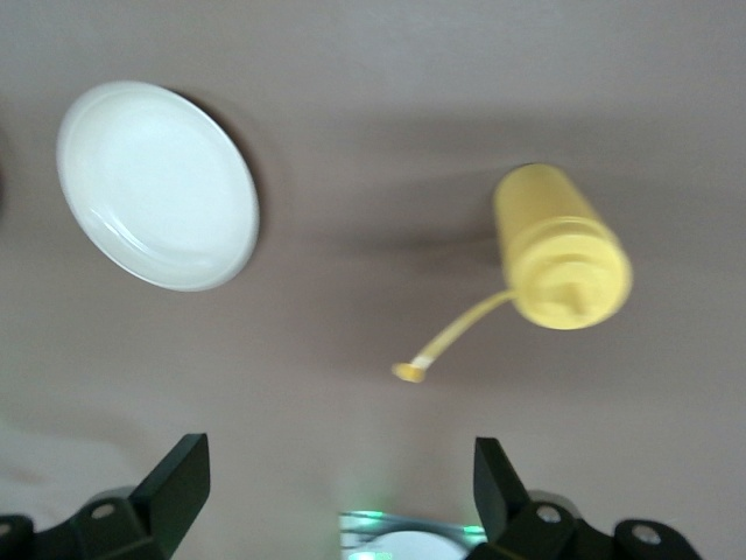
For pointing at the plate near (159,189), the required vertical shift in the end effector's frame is up.
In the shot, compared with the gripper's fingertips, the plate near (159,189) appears higher.
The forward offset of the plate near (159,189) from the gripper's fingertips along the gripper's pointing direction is 304 mm.
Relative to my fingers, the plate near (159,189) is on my left.
